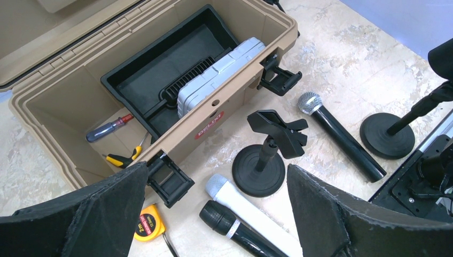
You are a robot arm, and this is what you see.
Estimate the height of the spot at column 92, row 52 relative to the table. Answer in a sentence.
Its height is 171 mm.
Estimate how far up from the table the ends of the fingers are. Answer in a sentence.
The drop is 332 mm.
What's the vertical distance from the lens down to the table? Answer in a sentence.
The camera is at 478 mm.
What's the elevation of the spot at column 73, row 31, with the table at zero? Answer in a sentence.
It's 190 mm up.
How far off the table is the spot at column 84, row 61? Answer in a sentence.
Its height is 166 mm.
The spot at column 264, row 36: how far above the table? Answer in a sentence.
Its height is 115 mm.
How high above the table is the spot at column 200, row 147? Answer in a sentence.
Its height is 0 mm.
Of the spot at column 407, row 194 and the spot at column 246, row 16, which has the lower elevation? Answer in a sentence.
It's the spot at column 407, row 194.
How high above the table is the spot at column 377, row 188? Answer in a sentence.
It's 0 mm up.
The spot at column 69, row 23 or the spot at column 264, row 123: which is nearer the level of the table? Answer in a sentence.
The spot at column 69, row 23 is lower.
